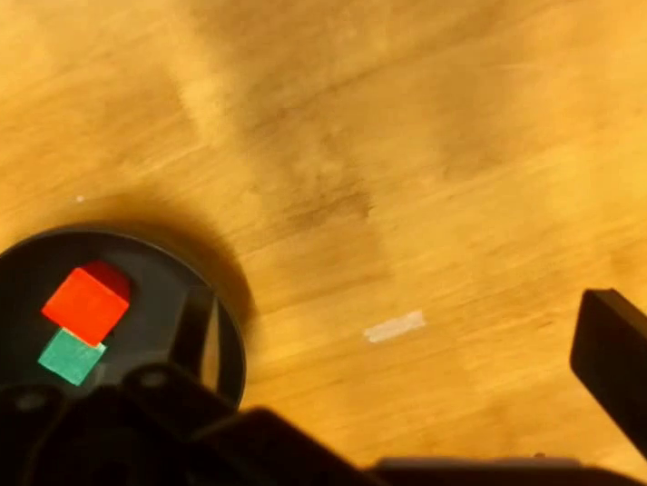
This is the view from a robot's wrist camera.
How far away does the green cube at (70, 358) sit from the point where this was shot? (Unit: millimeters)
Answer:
It's roughly 442 mm from the lens.
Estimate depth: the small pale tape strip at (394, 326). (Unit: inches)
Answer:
It's about 18.1 in away.
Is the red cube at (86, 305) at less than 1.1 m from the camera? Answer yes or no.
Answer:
yes
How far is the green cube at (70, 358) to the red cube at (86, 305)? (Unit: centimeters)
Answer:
My estimate is 4.5 cm.
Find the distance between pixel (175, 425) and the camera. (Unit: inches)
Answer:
Close to 3.9 in.
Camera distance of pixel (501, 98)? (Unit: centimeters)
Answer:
Somewhere near 40.3 cm.
